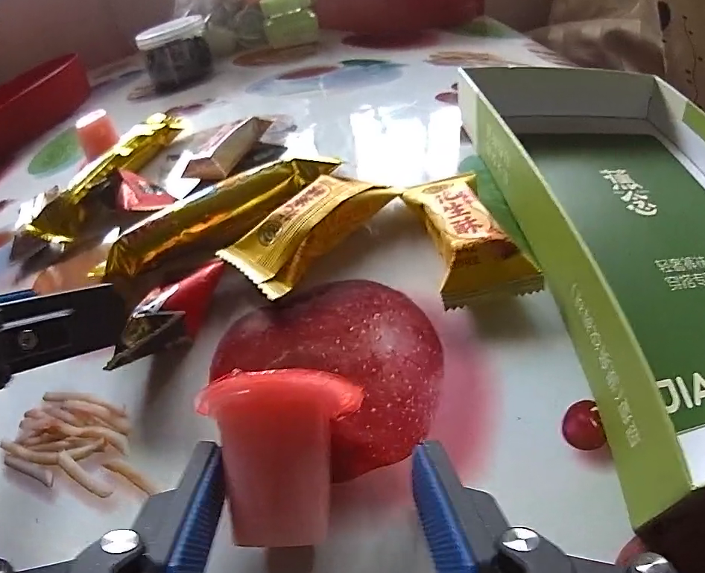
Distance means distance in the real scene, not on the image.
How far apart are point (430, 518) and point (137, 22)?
2.451 ft

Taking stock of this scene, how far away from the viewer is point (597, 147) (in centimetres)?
24.1

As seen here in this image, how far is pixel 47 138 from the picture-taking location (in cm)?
38.6

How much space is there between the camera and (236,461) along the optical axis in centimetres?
10.3

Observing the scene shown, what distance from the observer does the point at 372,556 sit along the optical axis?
11.2cm

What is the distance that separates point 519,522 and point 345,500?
53 millimetres

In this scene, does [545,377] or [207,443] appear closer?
[207,443]

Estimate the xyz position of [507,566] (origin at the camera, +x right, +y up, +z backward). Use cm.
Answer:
(3.0, -5.0, -6.9)

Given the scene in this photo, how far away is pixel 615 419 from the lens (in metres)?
0.121

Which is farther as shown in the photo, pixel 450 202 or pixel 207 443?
pixel 450 202

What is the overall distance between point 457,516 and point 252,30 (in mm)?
526

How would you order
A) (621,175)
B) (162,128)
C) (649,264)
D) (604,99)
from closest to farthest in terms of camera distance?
(649,264), (621,175), (604,99), (162,128)

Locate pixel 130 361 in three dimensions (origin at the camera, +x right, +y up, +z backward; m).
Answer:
(-0.083, -0.027, -0.157)

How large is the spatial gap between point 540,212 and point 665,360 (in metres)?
0.075

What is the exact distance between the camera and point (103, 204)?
252mm

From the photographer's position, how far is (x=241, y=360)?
0.165 meters

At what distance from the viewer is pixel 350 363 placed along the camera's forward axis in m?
0.159

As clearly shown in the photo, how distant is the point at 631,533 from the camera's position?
105 millimetres

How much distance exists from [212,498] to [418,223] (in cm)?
15.1

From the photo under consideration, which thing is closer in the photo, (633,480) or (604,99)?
(633,480)

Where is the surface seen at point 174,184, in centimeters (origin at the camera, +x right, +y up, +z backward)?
(-10.7, 6.5, -26.2)

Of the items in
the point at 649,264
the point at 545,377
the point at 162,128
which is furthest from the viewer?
the point at 162,128
